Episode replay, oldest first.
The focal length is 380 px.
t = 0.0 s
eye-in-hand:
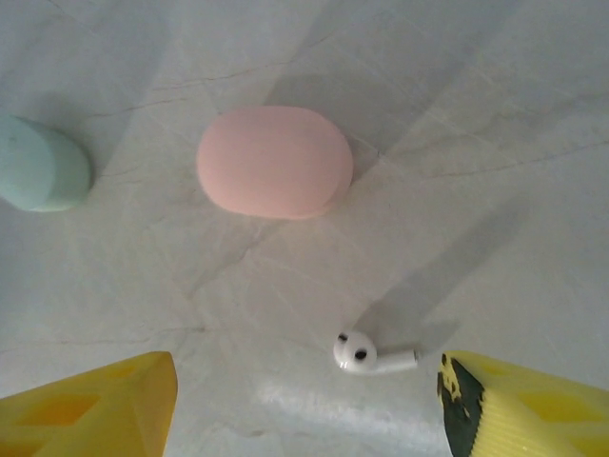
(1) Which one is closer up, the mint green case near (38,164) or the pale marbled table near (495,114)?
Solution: pale marbled table
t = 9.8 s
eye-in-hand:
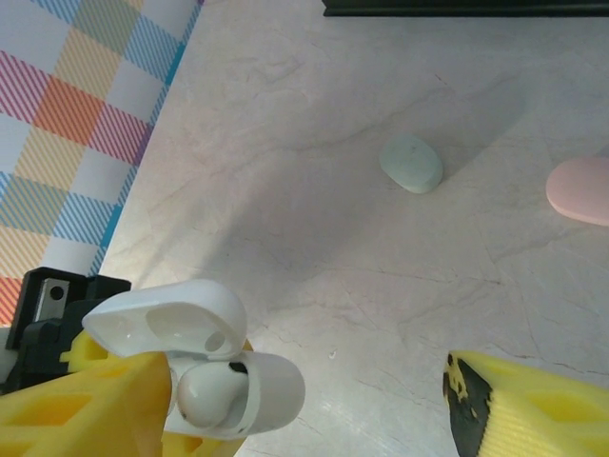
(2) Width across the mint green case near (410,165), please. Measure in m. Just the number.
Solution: 0.042
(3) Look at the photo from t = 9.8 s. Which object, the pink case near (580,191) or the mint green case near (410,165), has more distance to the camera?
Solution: mint green case
